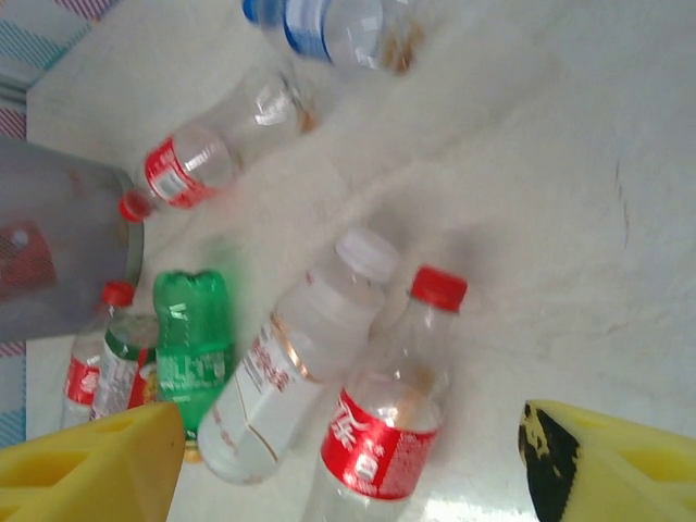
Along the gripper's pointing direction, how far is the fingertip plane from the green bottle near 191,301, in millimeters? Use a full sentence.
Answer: The approach-axis offset between the TCP and the green bottle near 191,301 is 233 millimeters.
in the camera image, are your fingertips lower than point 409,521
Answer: No.
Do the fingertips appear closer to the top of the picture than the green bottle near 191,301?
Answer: No.
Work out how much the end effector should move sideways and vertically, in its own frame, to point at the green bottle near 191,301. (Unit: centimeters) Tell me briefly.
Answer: Shift 12.7 centimeters to the left and 11.2 centimeters down.
